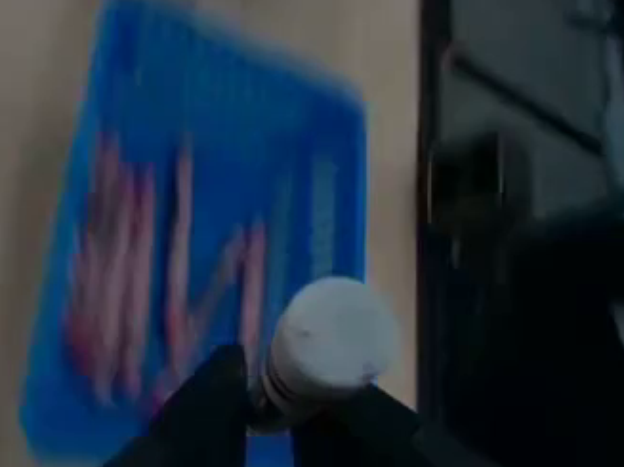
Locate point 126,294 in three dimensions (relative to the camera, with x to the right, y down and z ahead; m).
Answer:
(-0.070, 0.023, 0.226)

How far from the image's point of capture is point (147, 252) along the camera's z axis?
0.776 ft

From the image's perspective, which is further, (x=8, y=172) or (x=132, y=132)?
(x=132, y=132)

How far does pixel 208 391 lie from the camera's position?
0.266 ft

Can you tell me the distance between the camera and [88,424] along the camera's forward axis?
0.680 feet

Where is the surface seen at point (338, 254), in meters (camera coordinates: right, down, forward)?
(0.009, 0.008, 0.244)

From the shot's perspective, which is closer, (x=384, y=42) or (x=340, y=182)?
(x=340, y=182)

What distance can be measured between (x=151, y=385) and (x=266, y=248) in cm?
8.0

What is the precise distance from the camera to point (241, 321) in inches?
10.18

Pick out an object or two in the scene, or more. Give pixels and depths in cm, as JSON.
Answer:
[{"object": "small pale crayon", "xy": [331, 342], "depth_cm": 7.4}]

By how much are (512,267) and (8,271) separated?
24.3cm

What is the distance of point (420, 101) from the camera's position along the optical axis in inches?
15.23

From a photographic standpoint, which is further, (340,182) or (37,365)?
(340,182)

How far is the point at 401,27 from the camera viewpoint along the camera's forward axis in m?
0.398

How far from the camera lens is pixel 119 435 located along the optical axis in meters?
0.212

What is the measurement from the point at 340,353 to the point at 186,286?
0.180 meters

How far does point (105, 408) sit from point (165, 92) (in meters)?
0.123

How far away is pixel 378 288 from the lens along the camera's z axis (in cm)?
32.1
